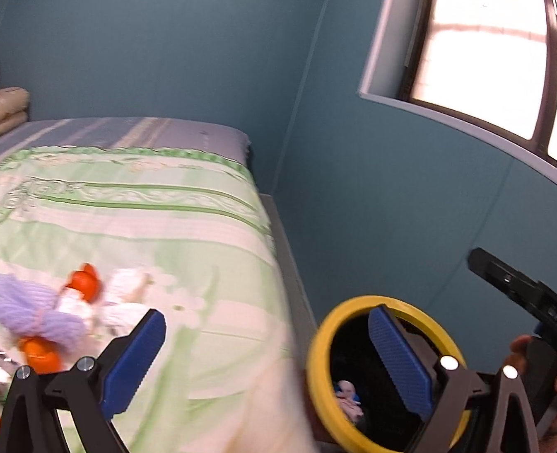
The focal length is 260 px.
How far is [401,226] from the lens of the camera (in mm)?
610

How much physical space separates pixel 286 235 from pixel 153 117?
1168mm

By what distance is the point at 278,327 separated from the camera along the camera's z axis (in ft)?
1.119

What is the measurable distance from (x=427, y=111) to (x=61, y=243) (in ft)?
2.822

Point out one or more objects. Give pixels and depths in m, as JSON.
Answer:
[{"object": "bed", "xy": [143, 226], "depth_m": 0.426}]

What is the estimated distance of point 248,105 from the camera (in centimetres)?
155.1

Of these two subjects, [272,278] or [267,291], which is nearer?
[267,291]

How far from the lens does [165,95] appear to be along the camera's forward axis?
4.592 ft

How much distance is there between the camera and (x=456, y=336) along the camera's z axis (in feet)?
1.266

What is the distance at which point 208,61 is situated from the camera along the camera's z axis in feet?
4.392

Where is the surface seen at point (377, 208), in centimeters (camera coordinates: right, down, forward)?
(29.5, -5.5, 72.2)

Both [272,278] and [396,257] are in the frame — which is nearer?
[272,278]

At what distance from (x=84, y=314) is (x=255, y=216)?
41.7cm

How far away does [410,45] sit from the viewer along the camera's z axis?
0.745m

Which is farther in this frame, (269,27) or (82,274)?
(269,27)

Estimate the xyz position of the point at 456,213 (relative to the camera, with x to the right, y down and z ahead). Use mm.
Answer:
(376, -32, 442)

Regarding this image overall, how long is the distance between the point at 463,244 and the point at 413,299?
0.601ft

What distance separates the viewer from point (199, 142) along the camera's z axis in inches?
42.73
